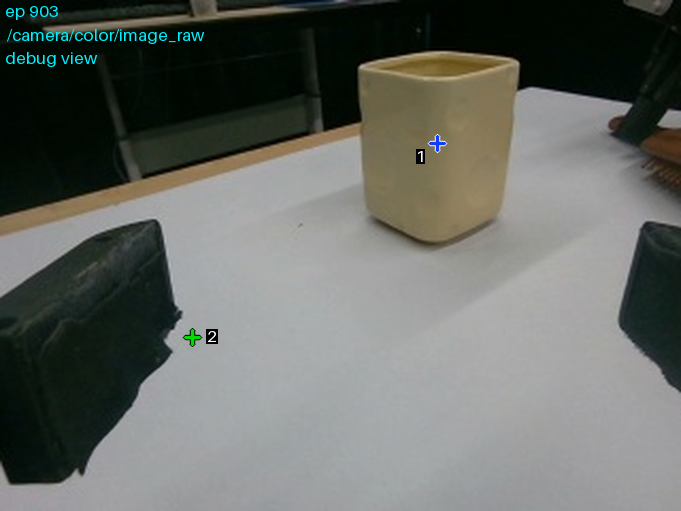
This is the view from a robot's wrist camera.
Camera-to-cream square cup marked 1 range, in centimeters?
27.1 centimetres

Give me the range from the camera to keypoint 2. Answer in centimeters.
25.1 centimetres

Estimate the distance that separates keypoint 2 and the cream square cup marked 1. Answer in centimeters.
17.6 centimetres

